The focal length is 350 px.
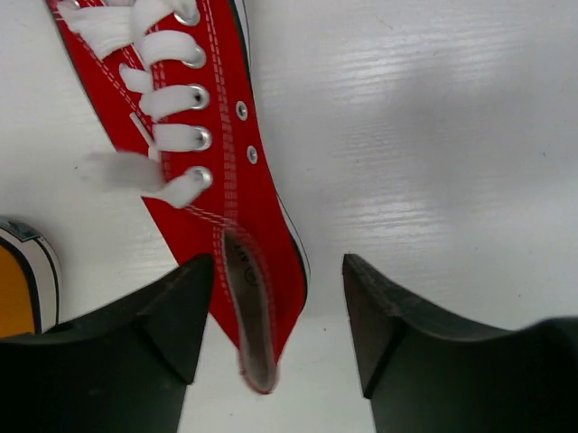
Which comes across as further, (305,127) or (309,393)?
(309,393)

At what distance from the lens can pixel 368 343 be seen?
0.101 meters

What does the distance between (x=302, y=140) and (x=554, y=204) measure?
16.4cm

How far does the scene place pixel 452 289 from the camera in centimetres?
23.4

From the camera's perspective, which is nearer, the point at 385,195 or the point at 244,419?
the point at 385,195

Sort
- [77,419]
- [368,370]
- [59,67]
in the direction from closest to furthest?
[77,419] < [368,370] < [59,67]

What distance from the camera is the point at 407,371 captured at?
6.7 cm

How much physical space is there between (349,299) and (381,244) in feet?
0.335

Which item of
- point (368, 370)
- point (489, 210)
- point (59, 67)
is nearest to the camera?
point (368, 370)

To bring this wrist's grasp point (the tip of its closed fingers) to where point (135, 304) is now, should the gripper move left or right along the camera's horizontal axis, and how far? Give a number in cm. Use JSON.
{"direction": "left", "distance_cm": 3.4}

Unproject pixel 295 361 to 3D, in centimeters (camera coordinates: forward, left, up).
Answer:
(24.6, -0.3, -9.7)

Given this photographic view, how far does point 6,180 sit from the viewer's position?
0.673ft

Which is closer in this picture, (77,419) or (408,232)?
(77,419)

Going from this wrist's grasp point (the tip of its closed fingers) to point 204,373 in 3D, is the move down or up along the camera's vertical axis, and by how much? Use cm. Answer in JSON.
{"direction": "down", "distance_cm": 9.0}

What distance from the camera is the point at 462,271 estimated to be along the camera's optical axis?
9.10 inches

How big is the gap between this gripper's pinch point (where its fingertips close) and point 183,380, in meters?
0.060

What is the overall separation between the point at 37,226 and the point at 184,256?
92 millimetres

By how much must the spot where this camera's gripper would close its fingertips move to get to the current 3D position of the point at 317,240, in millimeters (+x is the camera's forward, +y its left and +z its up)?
(72, -22, 4)

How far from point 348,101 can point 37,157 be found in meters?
0.182

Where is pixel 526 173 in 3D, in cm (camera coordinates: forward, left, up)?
(21.4, -14.4, 2.9)

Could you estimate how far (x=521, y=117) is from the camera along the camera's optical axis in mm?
205

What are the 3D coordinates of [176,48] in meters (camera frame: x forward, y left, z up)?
(0.131, 0.043, 0.065)

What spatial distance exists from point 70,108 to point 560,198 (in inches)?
11.72

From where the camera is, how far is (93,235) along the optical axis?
0.216m

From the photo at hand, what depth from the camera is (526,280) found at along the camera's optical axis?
0.235 m

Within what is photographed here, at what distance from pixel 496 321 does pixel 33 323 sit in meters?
0.294

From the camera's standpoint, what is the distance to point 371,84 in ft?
0.649
